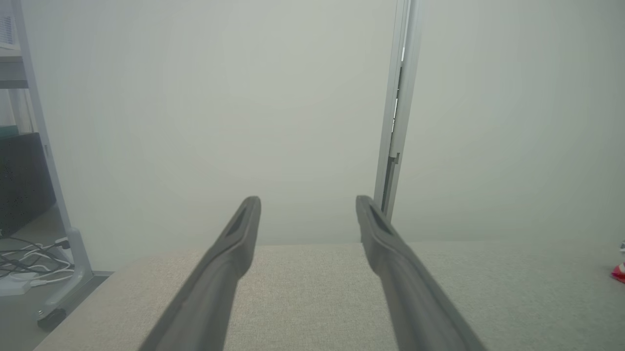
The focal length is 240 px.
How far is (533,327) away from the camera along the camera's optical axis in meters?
0.265

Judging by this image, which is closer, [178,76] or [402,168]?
[178,76]

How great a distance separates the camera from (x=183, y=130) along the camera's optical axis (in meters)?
0.595

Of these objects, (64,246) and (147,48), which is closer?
(147,48)

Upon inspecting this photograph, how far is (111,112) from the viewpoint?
558mm

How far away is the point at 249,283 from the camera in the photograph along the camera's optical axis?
34.3 centimetres

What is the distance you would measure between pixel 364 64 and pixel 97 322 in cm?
66.4

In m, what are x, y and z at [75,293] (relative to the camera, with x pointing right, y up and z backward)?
(-0.761, -0.401, -0.737)

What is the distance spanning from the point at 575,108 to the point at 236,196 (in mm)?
975

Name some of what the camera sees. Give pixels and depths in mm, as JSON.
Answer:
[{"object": "post", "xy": [398, 122], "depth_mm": 636}, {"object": "worktop", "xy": [302, 293], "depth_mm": 323}]

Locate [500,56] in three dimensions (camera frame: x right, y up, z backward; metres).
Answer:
(0.477, 0.287, -0.597)

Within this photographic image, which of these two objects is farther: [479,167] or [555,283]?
[479,167]

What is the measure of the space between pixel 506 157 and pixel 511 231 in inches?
10.10

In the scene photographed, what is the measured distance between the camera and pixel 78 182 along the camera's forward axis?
1.956 ft

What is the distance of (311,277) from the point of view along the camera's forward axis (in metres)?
0.355

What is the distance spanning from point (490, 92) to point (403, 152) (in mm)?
273

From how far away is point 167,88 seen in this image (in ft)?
1.839

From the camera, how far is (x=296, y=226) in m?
0.711
